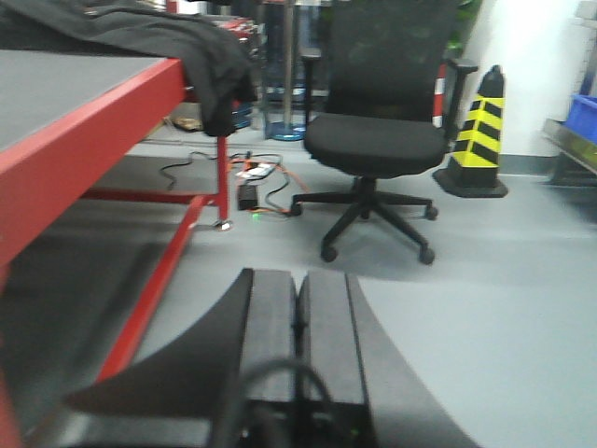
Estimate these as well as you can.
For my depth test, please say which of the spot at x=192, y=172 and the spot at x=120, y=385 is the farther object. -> the spot at x=192, y=172
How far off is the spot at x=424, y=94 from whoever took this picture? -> 6.1 feet
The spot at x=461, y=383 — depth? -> 4.1 feet
